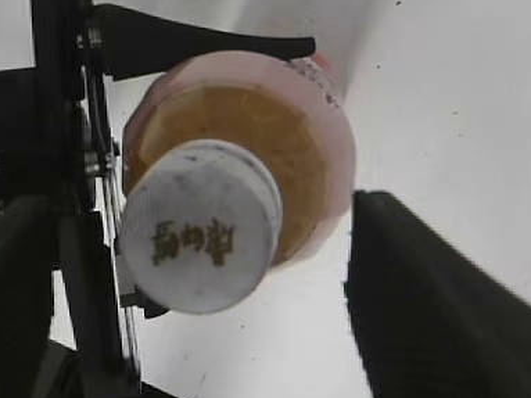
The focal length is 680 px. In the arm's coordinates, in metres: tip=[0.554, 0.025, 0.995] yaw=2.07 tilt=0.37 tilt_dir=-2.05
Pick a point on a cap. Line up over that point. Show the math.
Cap: pixel (198, 223)
Going straight down, the gripper lands at: (201, 245)
Gap right in the image ≈ 0.003 m
Gap up in the image ≈ 0.010 m
Image right, in the arm's axes = (cos(yaw), sin(yaw)) = (cos(2.07), sin(2.07)) = (-0.479, 0.878)
Image up, in the arm's axes = (-sin(yaw), cos(yaw)) = (-0.878, -0.479)
Move = gap right · image right + gap up · image up = 0.003 · (-0.479, 0.878) + 0.010 · (-0.878, -0.479) = (-0.010, -0.002) m
New position = tip + move = (0.554, 0.025) + (-0.010, -0.002) = (0.544, 0.023) m
Length of the move = √((-0.010)² + (-0.002)²) = 0.010 m
Lined up to begin with (within 0.02 m)? 0.010 < 0.02, so yes
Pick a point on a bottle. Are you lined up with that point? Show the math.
Bottle: pixel (296, 136)
Going straight down, the gripper lands at: (201, 245)
Gap right in the image ≈ 0.016 m
Gap up in the image ≈ 0.016 m
Image right, in the arm's axes = (cos(yaw), sin(yaw)) = (cos(2.07), sin(2.07)) = (-0.479, 0.878)
Image up, in the arm's axes = (-sin(yaw), cos(yaw)) = (-0.878, -0.479)
Move = gap right · image right + gap up · image up = 0.016 · (-0.479, 0.878) + 0.016 · (-0.878, -0.479) = (-0.022, 0.006) m
New position = tip + move = (0.554, 0.025) + (-0.022, 0.006) = (0.532, 0.031) m
Length of the move = √((-0.022)² + 0.006²) = 0.023 m
Lined up (within 0.02 m)? 0.023 ≥ 0.02, so no
